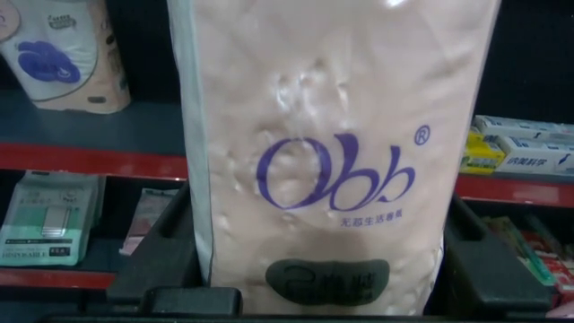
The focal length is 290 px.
The range from the camera to point column 30, row 209 is 72.4 centimeters.
From point column 530, row 237 to point column 47, row 28 it is 130.0 centimeters.
The distance between the lens and point column 530, row 237 is 93.9 centimeters.
Point column 47, row 28 sits 40.3 centimeters from the camera.
Point column 132, row 133 lies at a distance from point column 30, row 209 of about 49.2 centimeters.
Relative to the camera, point column 132, row 133 sits at a depth of 46.8 centimeters.
